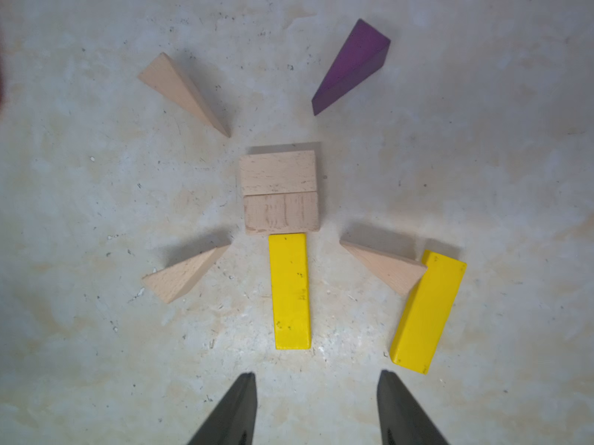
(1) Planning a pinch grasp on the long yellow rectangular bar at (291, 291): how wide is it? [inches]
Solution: 1.2 in
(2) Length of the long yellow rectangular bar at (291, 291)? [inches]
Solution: 3.5 in
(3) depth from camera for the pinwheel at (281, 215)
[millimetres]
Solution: 196 mm
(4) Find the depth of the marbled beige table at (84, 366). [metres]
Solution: 0.235 m
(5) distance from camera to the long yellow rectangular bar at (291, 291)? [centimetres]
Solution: 20.1 cm
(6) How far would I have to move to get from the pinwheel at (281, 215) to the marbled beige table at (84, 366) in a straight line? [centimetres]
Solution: 23.5 cm
